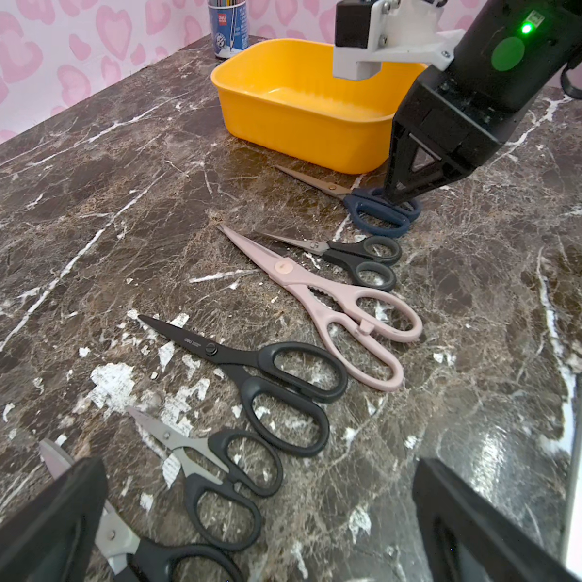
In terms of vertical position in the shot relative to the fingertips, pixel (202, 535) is further down.
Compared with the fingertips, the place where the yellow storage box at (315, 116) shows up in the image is higher.
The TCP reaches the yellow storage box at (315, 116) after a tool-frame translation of 5.9 cm to the right, 8.6 cm up and 31.1 cm forward.
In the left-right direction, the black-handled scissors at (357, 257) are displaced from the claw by 8.8 cm to the right.
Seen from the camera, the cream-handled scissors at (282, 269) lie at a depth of 28.7 cm.
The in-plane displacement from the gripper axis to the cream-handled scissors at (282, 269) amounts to 2.2 cm to the right and 2.7 cm down.
